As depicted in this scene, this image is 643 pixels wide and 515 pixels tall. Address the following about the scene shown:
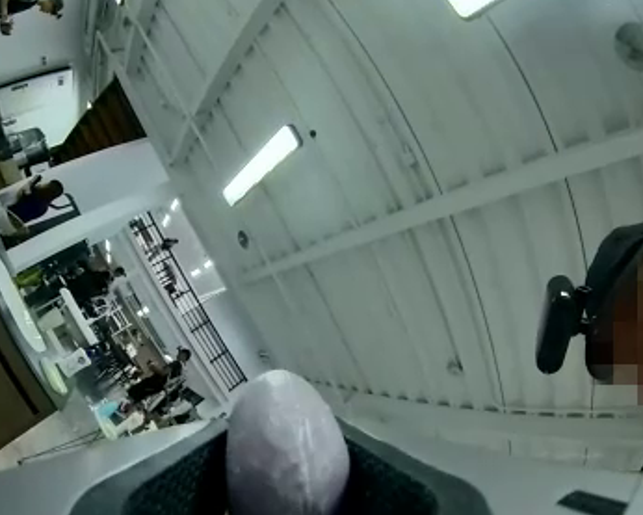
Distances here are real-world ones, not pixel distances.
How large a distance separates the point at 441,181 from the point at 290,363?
3.334 m

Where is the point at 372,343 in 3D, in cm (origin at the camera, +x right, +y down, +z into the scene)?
(53.6, 86.5, 280.5)

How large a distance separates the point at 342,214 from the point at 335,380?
232.4 centimetres

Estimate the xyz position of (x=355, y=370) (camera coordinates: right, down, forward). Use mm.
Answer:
(432, 1330, 3181)

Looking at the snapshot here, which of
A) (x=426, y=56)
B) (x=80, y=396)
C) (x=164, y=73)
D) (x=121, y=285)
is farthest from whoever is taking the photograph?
(x=121, y=285)

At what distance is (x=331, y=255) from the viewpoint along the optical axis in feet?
8.701

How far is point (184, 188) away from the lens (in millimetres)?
3516

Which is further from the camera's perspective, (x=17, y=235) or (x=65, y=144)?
(x=65, y=144)

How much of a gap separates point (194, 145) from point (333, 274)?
2.445 meters

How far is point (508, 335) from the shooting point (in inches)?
73.02

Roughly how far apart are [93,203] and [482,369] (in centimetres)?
469.1

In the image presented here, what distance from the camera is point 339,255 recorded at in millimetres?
2599

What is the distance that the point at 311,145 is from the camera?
225.8 centimetres

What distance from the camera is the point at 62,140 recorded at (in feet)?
12.471

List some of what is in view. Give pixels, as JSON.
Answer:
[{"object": "soap", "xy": [283, 491]}]

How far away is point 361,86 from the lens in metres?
1.786

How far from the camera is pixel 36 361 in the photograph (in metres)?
0.545

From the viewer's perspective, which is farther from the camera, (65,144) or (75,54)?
(65,144)
